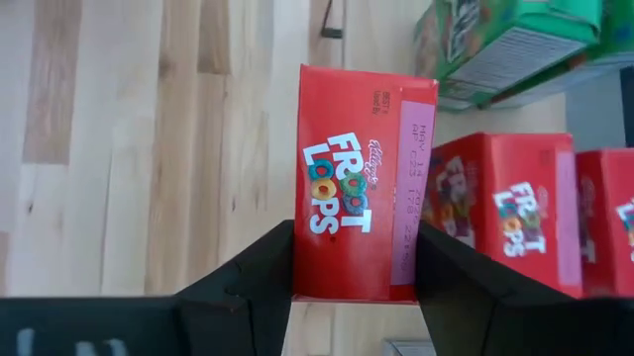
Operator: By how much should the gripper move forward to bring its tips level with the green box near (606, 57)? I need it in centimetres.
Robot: 7.8
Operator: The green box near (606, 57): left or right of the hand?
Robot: right
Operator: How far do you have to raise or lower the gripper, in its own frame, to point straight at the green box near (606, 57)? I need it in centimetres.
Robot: 5.8 up
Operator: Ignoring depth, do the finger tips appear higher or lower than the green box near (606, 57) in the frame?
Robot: Lower.
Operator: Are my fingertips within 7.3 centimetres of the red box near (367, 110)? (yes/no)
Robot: Yes.
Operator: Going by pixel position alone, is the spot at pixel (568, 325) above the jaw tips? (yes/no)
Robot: No.
